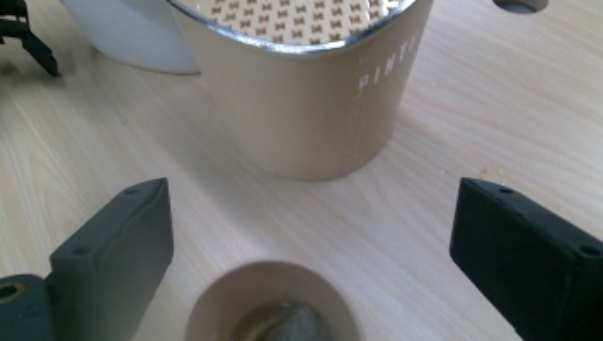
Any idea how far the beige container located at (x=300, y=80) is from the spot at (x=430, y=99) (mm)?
168
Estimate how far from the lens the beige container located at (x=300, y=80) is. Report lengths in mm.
180
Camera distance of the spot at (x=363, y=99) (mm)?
208
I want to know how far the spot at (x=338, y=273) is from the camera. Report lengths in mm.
236
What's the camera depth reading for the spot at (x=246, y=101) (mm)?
213
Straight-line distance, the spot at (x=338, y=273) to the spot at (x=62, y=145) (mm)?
256
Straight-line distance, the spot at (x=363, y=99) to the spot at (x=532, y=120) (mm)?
165
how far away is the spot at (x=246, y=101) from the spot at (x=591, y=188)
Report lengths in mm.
237
